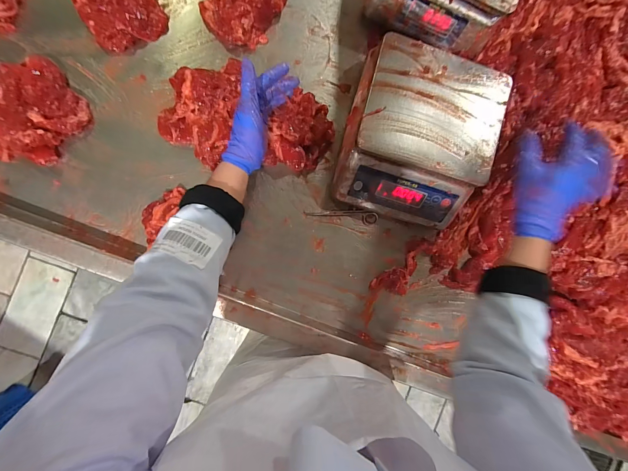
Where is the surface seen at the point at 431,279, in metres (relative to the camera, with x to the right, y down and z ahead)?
(0.228, 0.084, 0.569)

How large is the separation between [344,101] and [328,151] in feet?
0.328

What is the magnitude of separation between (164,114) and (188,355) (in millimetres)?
400

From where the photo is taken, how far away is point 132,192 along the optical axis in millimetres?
498

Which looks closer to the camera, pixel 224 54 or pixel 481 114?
pixel 481 114

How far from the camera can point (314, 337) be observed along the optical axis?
0.501m

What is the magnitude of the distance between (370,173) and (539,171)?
227mm

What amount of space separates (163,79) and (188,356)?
0.465 metres

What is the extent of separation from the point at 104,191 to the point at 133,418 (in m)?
0.426

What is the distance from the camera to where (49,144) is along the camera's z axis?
47.0cm

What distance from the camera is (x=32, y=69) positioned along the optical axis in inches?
18.32

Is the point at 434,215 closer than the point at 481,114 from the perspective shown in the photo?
No

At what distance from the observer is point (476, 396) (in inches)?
12.42

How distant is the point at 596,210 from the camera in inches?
19.63

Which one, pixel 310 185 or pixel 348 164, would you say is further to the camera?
pixel 310 185

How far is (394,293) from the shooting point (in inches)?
21.91

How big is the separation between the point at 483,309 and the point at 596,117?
43.2 centimetres

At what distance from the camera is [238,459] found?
0.603ft

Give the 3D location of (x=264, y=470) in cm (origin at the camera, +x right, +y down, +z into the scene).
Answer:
(-3.0, 14.1, 17.6)

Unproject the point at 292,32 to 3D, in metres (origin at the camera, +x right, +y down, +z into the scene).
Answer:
(-0.041, -0.378, 0.544)

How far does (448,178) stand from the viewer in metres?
0.484
